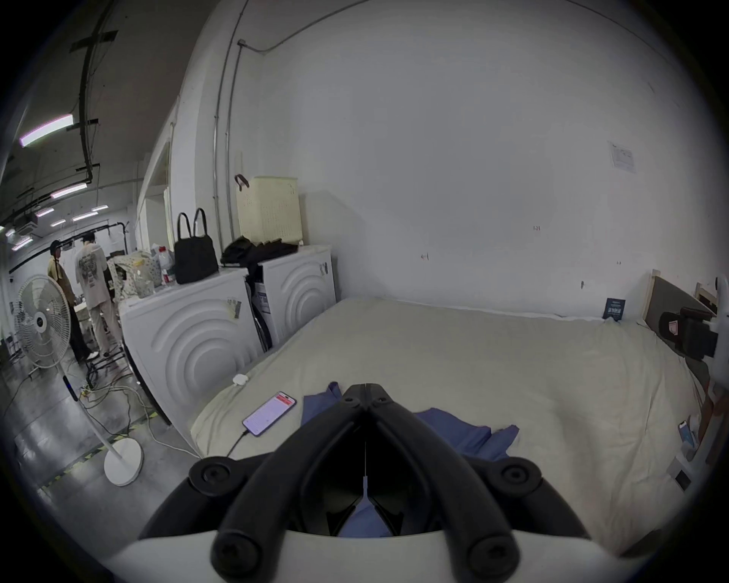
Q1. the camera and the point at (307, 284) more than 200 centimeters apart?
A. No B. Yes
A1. A.

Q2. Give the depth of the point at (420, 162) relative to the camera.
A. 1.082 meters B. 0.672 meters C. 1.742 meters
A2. A.

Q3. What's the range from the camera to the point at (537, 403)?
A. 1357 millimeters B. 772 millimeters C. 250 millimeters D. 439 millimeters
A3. D.

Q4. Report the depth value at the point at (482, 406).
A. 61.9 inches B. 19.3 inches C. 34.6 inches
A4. B.

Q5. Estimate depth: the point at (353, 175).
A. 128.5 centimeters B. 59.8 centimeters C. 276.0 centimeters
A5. A.

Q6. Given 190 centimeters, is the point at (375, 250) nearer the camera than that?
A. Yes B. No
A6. A.

